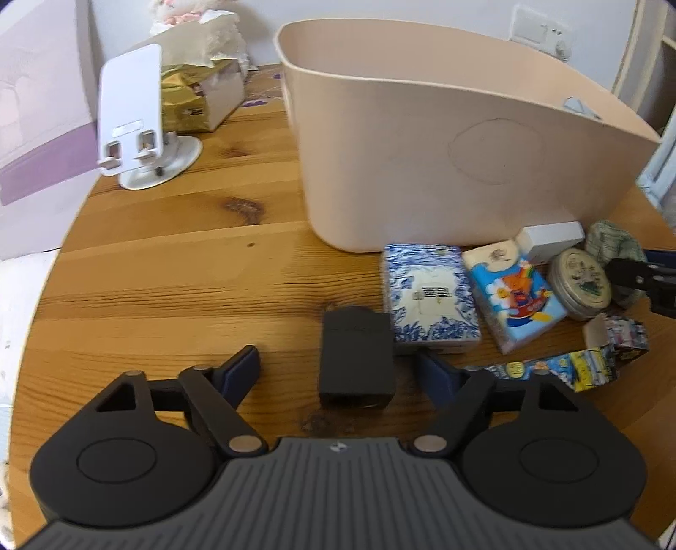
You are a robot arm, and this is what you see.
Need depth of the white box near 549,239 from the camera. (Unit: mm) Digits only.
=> 178
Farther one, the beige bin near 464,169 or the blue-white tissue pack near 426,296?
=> blue-white tissue pack
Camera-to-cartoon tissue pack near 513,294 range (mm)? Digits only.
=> 161
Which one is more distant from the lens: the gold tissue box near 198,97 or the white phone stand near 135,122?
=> gold tissue box
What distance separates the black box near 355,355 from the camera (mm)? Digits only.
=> 132
